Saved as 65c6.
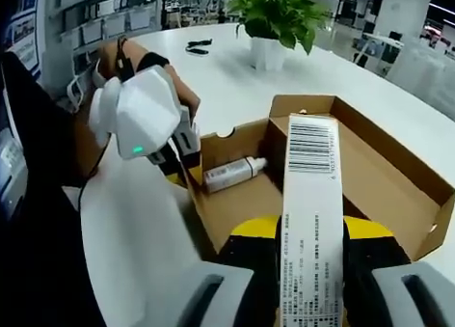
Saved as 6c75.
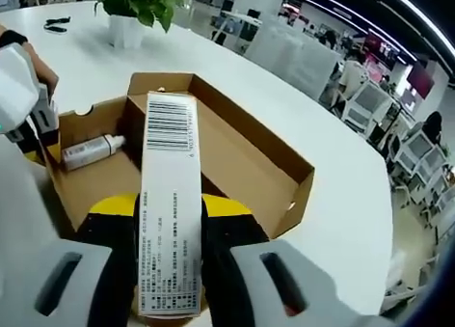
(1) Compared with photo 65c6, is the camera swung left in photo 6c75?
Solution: No.
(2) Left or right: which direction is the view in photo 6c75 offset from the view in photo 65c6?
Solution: Right.
